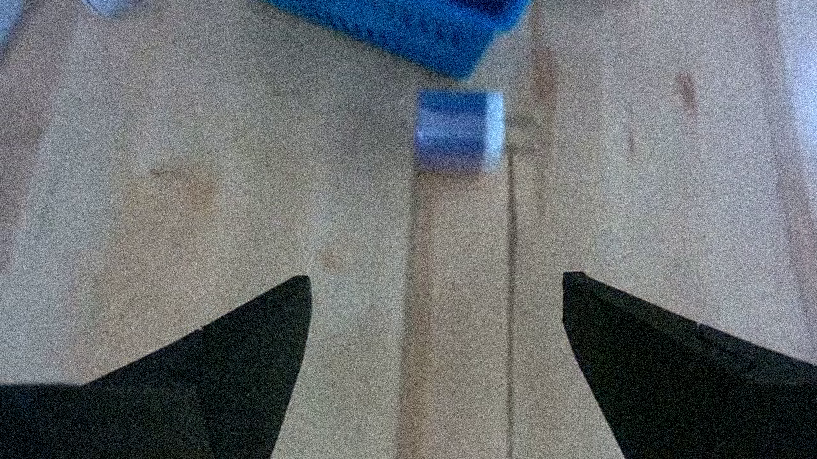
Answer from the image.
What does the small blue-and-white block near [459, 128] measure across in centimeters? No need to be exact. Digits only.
3
